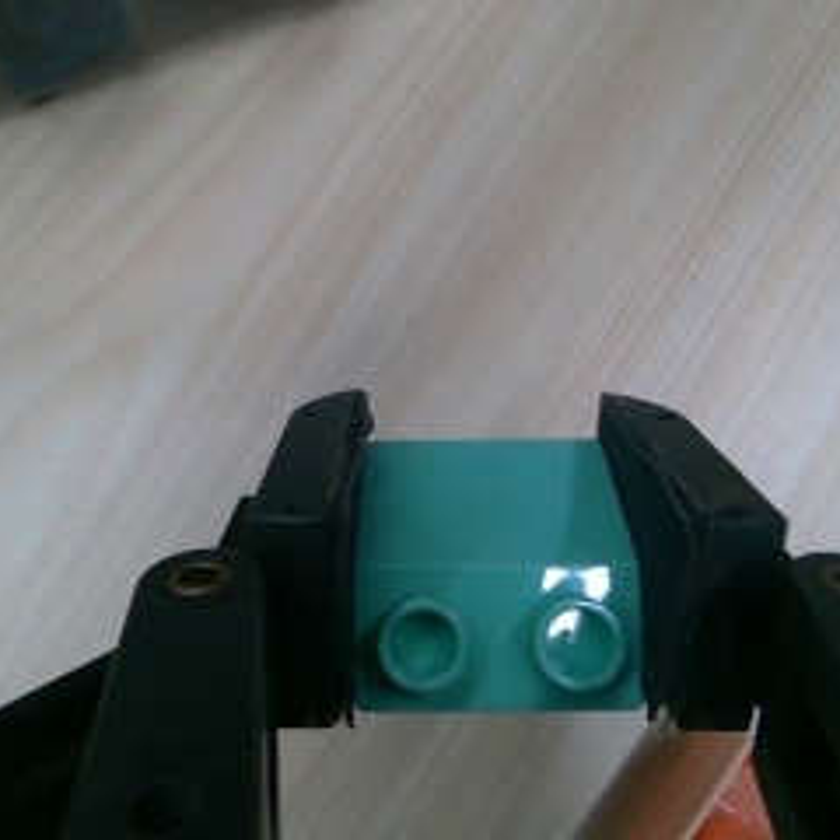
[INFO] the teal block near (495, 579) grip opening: 3.1 cm
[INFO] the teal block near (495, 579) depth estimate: 8.5 cm
